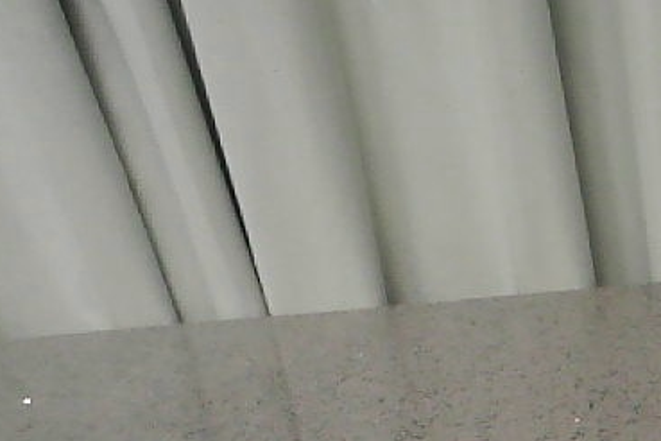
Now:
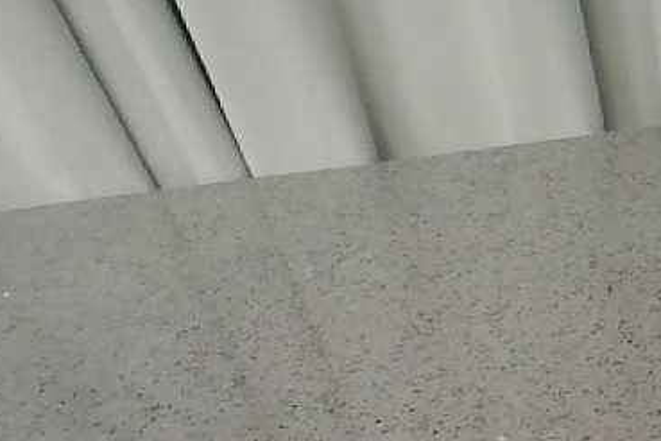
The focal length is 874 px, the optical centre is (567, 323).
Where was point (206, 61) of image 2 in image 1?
[244, 209]
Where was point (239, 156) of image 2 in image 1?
[261, 297]
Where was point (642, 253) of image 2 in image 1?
[623, 378]
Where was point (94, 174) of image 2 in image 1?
[125, 307]
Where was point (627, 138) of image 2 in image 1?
[616, 292]
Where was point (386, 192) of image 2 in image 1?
[392, 328]
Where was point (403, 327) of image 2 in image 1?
[397, 431]
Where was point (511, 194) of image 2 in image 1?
[507, 331]
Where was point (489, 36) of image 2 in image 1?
[497, 198]
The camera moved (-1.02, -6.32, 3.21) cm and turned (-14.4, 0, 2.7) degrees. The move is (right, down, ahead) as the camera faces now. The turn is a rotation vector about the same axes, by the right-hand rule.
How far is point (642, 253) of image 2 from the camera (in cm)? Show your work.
In image 1: (623, 378)
Lens distortion: small
Corrected for the turn = (623, 378) rotated by (14.4, 0, -2.7) degrees = (621, 154)
Shift in y = 154 - 253 = -99 px
Pixels from centre = 154 - 323 = -169 px
Depth = (focal length * move down - pixels from centre * move ahead) / shift = (874 * (-6.32) - (-169) * 3.21) / (-99) = (-5523.68 - (-542.49)) / (-99) = -4981.19 / (-99) = 50.3 cm
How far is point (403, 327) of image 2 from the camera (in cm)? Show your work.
In image 1: (397, 431)
Lens distortion: small
Corrected for the turn = (397, 431) rotated by (14.4, 0, -2.7) degrees = (397, 218)
Shift in y = 218 - 327 = -109 px
Pixels from centre = 218 - 323 = -105 px
Depth = (focal length * move down - pixels from centre * move ahead) / shift = (874 * (-6.32) - (-105) * 3.21) / (-109) = (-5523.68 - (-337.05)) / (-109) = -5186.63 / (-109) = 47.6 cm
